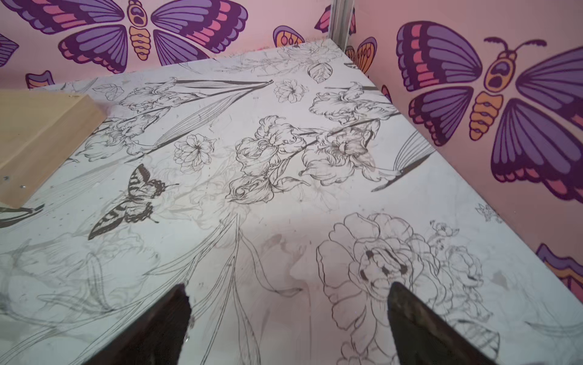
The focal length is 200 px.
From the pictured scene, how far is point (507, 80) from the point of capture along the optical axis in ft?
0.688

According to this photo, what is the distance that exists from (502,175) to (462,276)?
5.57 inches

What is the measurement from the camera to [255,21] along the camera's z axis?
16.73 inches

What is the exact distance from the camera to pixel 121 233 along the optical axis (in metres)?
0.206

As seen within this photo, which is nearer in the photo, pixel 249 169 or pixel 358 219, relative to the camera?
pixel 358 219

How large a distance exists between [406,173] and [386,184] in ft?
0.100

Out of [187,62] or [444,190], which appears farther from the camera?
[187,62]

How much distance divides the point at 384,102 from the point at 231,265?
298mm

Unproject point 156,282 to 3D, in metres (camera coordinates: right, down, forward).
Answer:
(-0.113, 0.084, 0.179)

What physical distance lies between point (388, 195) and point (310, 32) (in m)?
0.415

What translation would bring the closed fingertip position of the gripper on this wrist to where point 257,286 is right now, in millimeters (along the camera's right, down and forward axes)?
(-25, 35, 79)

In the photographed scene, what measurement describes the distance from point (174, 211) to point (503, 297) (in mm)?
304

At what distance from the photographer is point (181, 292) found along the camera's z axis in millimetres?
90

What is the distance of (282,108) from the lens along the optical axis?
31.6 centimetres

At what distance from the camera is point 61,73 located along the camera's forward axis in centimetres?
39.4

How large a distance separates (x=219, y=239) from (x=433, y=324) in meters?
0.174

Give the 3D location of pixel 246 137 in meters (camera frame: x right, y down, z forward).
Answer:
(-0.055, -0.052, 0.280)

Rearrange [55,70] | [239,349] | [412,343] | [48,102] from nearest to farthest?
1. [412,343]
2. [239,349]
3. [48,102]
4. [55,70]

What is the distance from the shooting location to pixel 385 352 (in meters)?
0.147

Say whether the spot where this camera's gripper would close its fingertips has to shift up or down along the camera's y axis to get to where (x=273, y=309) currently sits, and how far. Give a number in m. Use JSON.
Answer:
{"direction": "down", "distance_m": 0.047}

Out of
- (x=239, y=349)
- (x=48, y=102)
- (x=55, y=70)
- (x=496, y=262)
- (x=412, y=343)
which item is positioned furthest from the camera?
(x=55, y=70)

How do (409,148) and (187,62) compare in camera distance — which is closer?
(409,148)

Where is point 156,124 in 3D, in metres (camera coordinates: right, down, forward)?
(-0.192, -0.074, 0.302)

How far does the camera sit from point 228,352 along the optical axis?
15.0 centimetres

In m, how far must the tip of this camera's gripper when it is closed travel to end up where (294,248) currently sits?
0.098

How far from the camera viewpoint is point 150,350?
7.2 cm

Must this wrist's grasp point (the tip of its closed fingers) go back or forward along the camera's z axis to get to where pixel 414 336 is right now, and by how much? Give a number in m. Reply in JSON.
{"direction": "back", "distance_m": 0.018}
